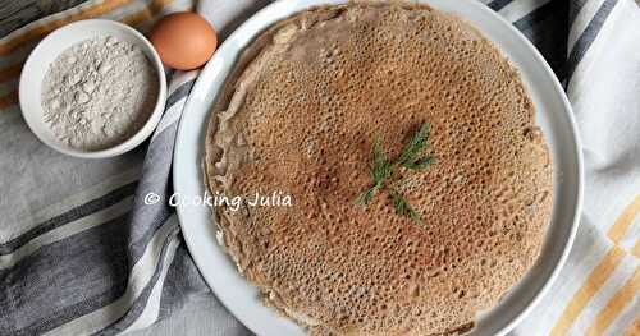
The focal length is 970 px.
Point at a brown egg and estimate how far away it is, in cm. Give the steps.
Pixel: (183, 40)
Opposite edges: (150, 33), (215, 46)
Apparent size = sqrt((215 - 150)^2 + (46 - 33)^2) = 66 px
Real size ≈ 5.3 cm
Distance = focal length * real size / apparent size = 970 * 5.3 / 66 = 77.9 cm
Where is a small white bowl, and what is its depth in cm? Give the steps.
Pixel: (59, 47)
Opposite edges: (19, 91), (163, 70)
Apparent size = sqrt((163 - 19)^2 + (91 - 70)^2) = 146 px
Real size ≈ 11.5 cm
Distance = focal length * real size / apparent size = 970 * 11.5 / 146 = 76.4 cm
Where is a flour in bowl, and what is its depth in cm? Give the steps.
Pixel: (99, 93)
Opposite edges: (51, 129), (146, 58)
Apparent size = sqrt((146 - 51)^2 + (129 - 58)^2) = 119 px
Real size ≈ 9.5 cm
Distance = focal length * real size / apparent size = 970 * 9.5 / 119 = 77.4 cm
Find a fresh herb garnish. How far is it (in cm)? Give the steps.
Pixel: (389, 168)
Opposite edges: (366, 205), (426, 123)
Apparent size = sqrt((426 - 366)^2 + (205 - 123)^2) = 102 px
Real size ≈ 7.8 cm
Distance = focal length * real size / apparent size = 970 * 7.8 / 102 = 74.2 cm
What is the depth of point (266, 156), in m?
0.77
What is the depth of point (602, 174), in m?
0.81
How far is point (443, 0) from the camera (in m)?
0.79
